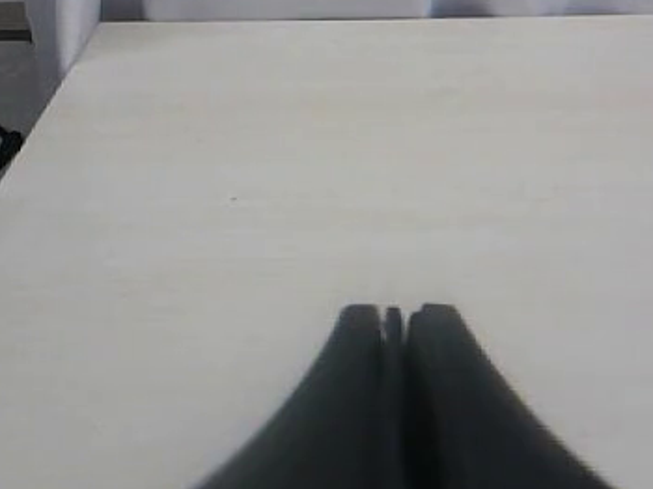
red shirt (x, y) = red shirt not visible
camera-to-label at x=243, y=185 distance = no label in this image
